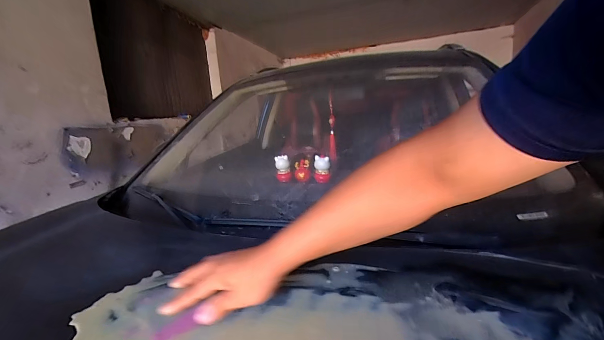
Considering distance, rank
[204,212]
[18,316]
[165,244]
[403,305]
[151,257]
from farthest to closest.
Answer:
[204,212] > [165,244] > [151,257] > [18,316] > [403,305]

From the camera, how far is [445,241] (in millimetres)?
500

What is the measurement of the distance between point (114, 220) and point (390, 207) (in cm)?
70.7

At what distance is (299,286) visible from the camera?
0.39 metres

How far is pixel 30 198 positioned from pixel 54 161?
29.1 cm

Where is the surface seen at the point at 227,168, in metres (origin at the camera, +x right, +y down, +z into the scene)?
(-0.461, -0.007, 1.675)

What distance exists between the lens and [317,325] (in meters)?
0.33

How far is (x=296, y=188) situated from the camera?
2.428 feet

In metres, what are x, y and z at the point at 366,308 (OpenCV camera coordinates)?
(0.082, 0.177, 0.348)

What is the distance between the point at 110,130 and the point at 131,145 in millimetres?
192

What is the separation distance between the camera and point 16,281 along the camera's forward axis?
44.2 centimetres

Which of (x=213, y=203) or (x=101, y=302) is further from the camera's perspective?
(x=213, y=203)

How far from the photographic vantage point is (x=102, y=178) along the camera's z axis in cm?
226.1

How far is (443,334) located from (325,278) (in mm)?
162

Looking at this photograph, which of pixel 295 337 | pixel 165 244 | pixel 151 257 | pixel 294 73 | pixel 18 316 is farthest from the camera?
pixel 294 73

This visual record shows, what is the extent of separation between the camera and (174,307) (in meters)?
0.33

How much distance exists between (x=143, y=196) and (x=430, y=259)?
89.8cm

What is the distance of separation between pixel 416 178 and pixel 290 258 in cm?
17.2

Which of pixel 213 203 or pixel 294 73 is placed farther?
pixel 294 73

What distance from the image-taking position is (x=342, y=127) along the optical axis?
142.7 centimetres

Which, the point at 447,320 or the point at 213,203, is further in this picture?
the point at 213,203

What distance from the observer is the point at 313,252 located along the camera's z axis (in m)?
0.33

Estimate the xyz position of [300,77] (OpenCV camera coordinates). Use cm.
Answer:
(-0.8, -45.8, 135.0)
